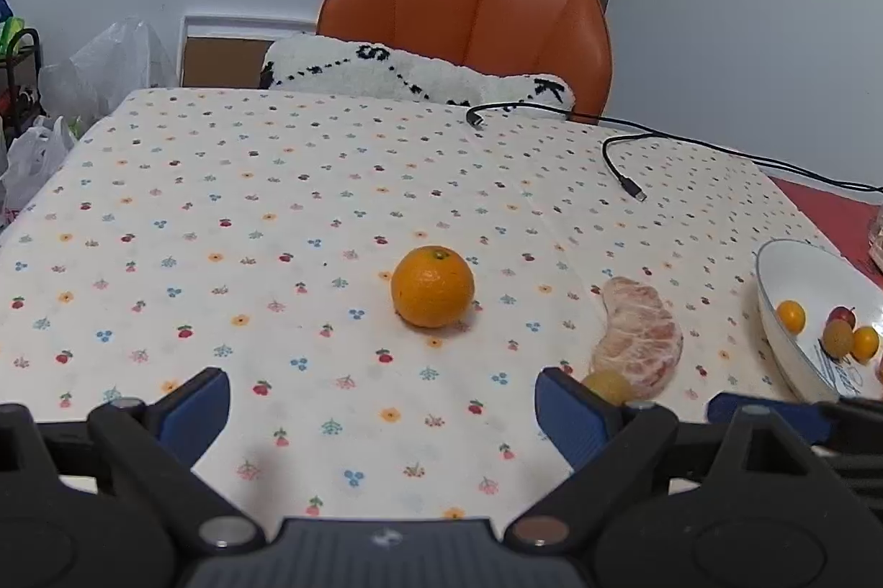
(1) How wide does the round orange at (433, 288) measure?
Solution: 0.040 m
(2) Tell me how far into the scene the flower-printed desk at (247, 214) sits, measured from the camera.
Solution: 0.304 m
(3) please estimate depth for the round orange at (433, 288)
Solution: 0.238 m
